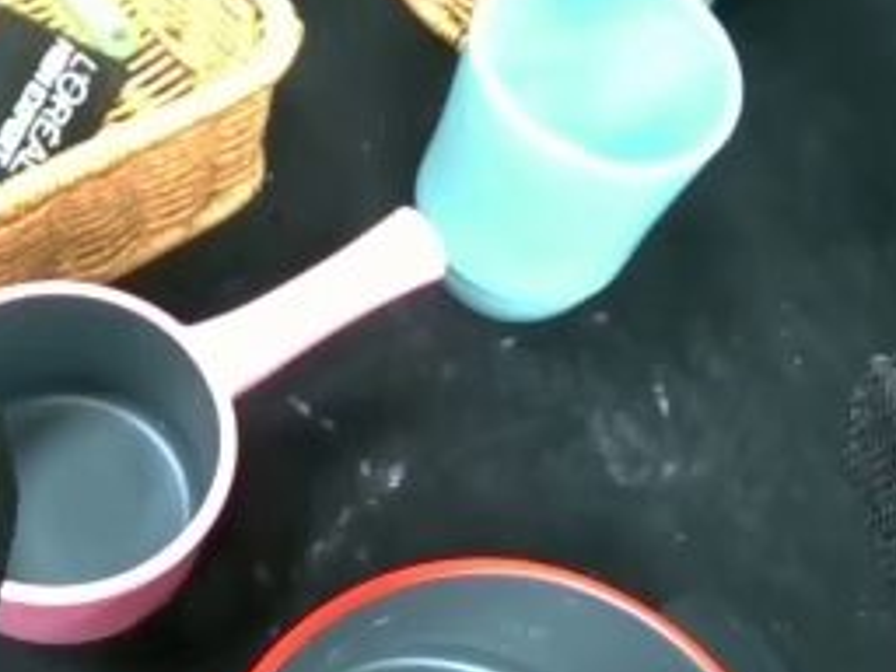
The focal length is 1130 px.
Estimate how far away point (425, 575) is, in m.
0.27
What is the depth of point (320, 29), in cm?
42.4
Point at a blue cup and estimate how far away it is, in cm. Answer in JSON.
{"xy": [589, 117], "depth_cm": 35.4}
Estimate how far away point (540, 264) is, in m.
0.34
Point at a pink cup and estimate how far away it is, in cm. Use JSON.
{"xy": [117, 379], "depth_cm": 32.7}
